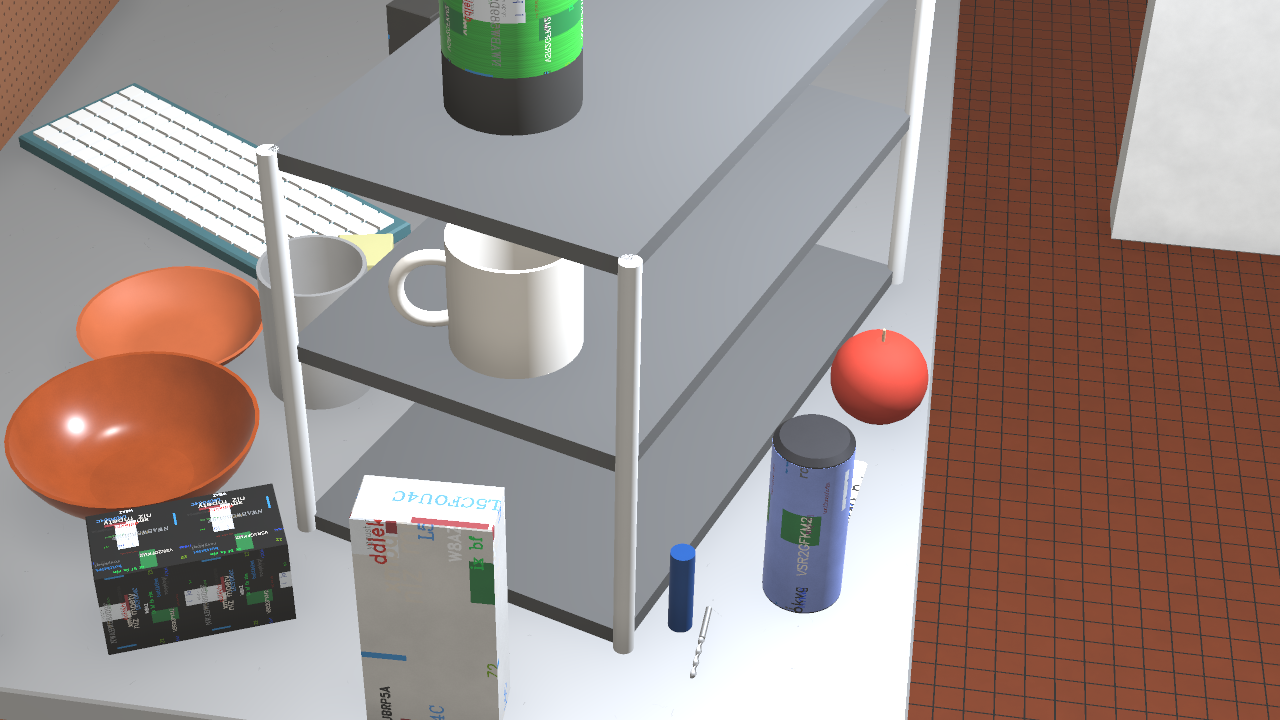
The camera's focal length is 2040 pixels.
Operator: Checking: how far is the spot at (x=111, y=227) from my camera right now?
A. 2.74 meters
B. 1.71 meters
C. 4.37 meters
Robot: B
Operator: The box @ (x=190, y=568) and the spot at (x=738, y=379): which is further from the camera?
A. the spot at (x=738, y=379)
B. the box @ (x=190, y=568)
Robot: A
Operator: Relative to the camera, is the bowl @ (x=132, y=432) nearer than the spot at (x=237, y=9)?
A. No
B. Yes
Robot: B
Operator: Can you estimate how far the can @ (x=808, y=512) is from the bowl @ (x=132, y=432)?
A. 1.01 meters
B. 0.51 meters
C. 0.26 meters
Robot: B
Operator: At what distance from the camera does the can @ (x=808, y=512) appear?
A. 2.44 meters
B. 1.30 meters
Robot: B
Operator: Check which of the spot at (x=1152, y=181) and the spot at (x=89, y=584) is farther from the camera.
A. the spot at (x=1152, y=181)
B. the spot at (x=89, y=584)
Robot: A
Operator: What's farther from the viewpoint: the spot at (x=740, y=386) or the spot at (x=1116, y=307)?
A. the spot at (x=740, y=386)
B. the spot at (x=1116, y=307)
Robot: B
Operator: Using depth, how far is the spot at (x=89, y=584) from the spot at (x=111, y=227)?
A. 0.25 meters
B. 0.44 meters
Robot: B
